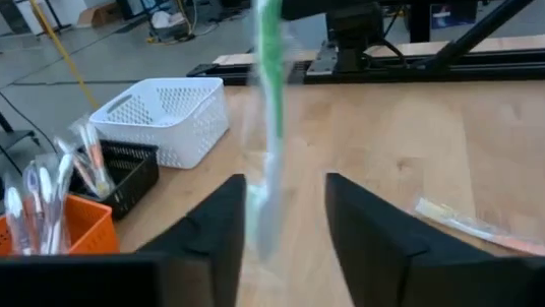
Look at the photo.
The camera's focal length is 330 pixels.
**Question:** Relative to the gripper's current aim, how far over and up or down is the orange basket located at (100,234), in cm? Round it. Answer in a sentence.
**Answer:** The lateral and vertical move bringing the gripper in line with the orange basket is 18 cm to the left and 18 cm down.

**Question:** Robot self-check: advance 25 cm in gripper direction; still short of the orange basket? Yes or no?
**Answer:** No

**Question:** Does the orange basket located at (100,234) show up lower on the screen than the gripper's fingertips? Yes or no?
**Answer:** Yes.

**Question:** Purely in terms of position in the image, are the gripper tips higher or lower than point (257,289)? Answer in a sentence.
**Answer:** In the image, the gripper tips appear higher than point (257,289).

